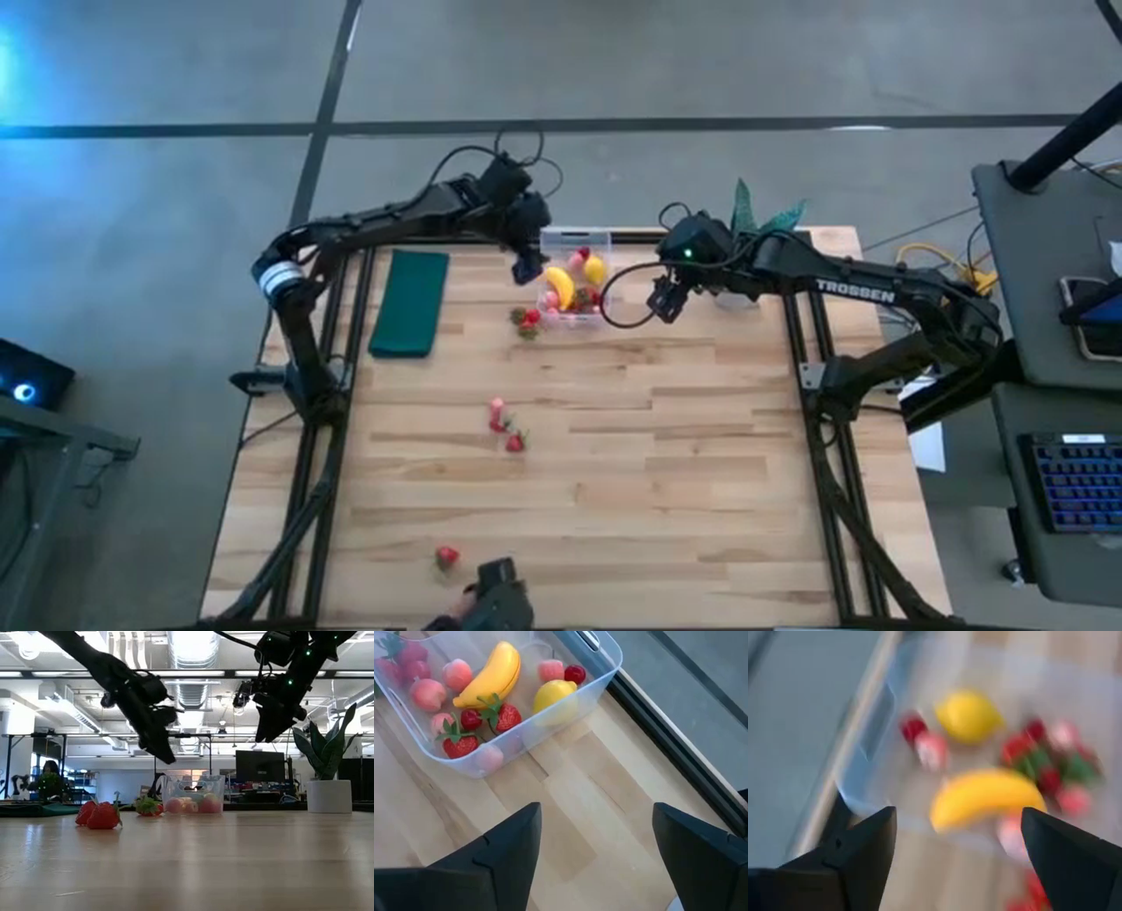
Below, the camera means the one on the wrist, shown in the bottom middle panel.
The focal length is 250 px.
Depth-wise, of the point at <705, 675> and the banana near <492, 673>, the nearer is the banana near <492, 673>.
Depth-wise, of the lemon near <554, 695> and the point at <652, 691>, the nearer is the lemon near <554, 695>.
Depth-wise, of the point at <659, 827> and the point at <626, 807>, the nearer is the point at <659, 827>.
Depth-wise, of the point at <515, 749> and the point at <700, 655>, the nearer is the point at <515, 749>.
The distance between the lens and the point at <606, 892> is 25 cm.
The Euclidean distance from the lemon near <554, 695> to the banana near <492, 673> measures 7 cm.
